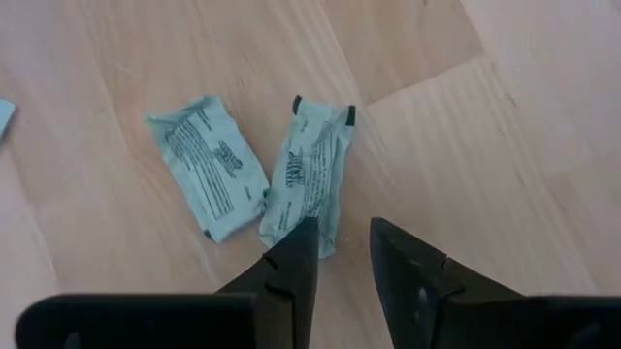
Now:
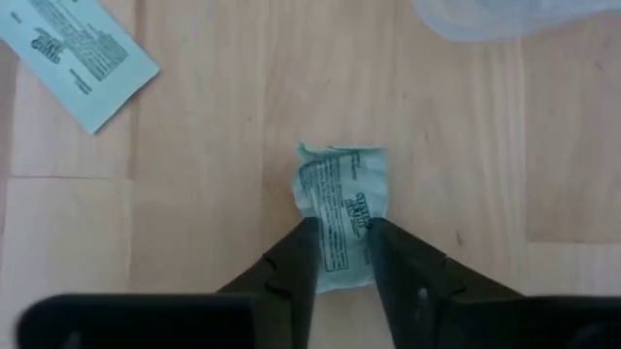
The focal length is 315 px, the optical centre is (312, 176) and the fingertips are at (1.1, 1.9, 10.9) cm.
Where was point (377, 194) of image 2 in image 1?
[232, 134]
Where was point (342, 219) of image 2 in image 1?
[217, 168]
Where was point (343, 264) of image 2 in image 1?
[228, 208]
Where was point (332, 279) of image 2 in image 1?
[222, 219]
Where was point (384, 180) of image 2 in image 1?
[230, 119]
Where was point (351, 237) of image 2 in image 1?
[229, 181]
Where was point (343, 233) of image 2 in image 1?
[220, 179]
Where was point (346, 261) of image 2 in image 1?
[231, 204]
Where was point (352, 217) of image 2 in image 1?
[224, 163]
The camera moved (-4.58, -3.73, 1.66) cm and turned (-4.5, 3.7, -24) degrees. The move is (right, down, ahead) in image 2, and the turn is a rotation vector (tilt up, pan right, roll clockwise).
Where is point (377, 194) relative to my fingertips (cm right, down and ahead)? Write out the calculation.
Match in image 1: (232, 134)
Lens distortion: small
Without the rotation = (232, 134) rotated by (4.5, -3.7, 24) degrees = (239, 74)
Disparity in x = 239 − 377 = -138 px
Pixels from centre = 239 − 312 = -73 px
Depth = (focal length × move right − pixels from centre × move ahead) ÷ disparity = (315 × (-4.58) − (-73) × 1.66) ÷ (-138) = (-1442.7 − (-121.18)) ÷ (-138) = -1321.52 ÷ (-138) = 9.6 cm
Right of the camera = (x − centre x) × depth ÷ focal length = (377 − 312) × 9.6 ÷ 315 = 2.0 cm
Down from the camera = (y − centre y) × depth ÷ focal length = (194 − 176) × 9.6 ÷ 315 = 0.5 cm
From the fingertips = (right, down, depth) − fingertips = (2.0, 0.5, 9.6) − (1.1, 1.9, 10.9) = (0.9, -1.4, -1.3) cm
Between the fingers? maybe
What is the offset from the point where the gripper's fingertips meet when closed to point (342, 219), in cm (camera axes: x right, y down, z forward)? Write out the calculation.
Match in image 1: (217, 168)
Lens distortion: small
Without the rotation = (217, 168) rotated by (4.5, -3.7, 24) degrees = (211, 100)
Disparity in x = 211 − 342 = -131 px
Pixels from centre = 211 − 312 = -101 px
Depth = (focal length × move right − pixels from centre × move ahead) ÷ disparity = (315 × (-4.58) − (-101) × 1.66) ÷ (-131) = (-1442.7 − (-167.66)) ÷ (-131) = -1275.04 ÷ (-131) = 9.7 cm
Right of the camera = (x − centre x) × depth ÷ focal length = (342 − 312) × 9.7 ÷ 315 = 0.9 cm
Down from the camera = (y − centre y) × depth ÷ focal length = (219 − 176) × 9.7 ÷ 315 = 1.3 cm
From the fingertips = (right, down, depth) − fingertips = (0.9, 1.3, 9.7) − (1.1, 1.9, 10.9) = (-0.2, -0.6, -1.2) cm
Between the fingers? yes
